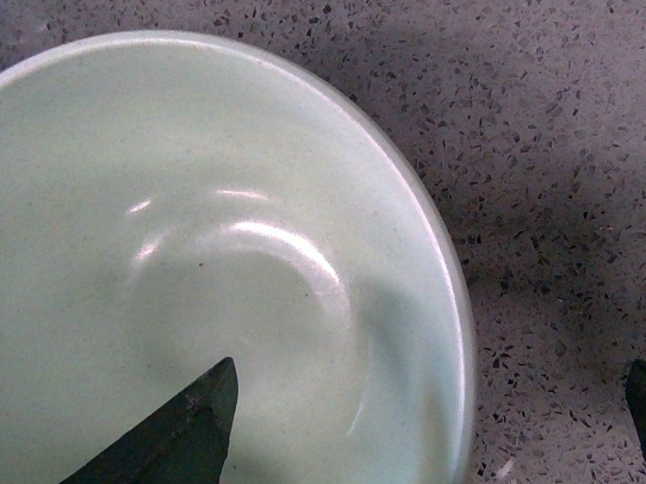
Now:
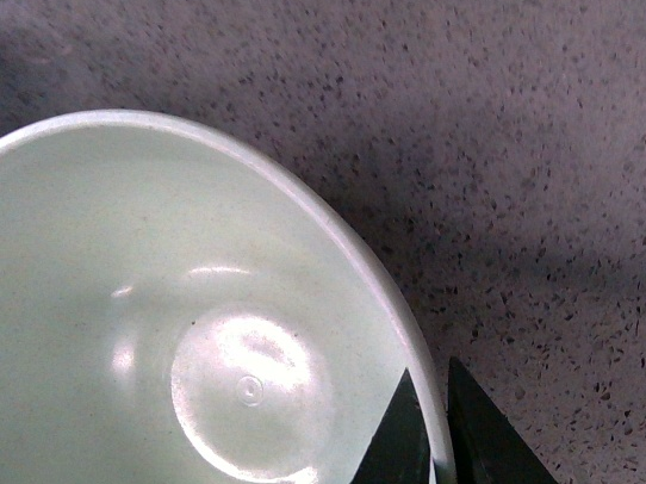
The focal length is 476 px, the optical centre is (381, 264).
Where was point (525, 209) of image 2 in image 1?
[552, 138]
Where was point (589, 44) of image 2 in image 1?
out of view
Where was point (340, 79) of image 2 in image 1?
[327, 8]
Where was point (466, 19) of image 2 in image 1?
out of view
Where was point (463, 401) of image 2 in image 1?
on the gripper
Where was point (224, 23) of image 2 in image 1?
out of view
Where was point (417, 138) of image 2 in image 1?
[422, 68]
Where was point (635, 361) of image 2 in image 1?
out of view
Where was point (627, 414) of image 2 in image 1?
out of view
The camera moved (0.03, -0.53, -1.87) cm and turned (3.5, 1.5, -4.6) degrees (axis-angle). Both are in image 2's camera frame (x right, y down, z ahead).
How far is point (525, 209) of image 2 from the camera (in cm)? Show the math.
Same point in image 1: (552, 138)
Lens distortion: small
With the camera's turn undone = (552, 138) rotated by (-3.5, -1.5, 4.6) degrees = (544, 183)
Disparity in y = 183 − 209 = -26 px
Pixels from centre = 183 − 264 = -81 px
Depth = (focal length × move down − pixels from centre × move ahead) / disparity = (476 × (-0.53) − (-81) × (-1.87)) / (-26) = (-252.28 − 151.47) / (-26) = -403.75 / (-26) = 15.5 cm
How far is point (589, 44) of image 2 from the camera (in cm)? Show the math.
Same point in image 1: out of view, so can't triangulate
Depth ≈ 16.0 cm
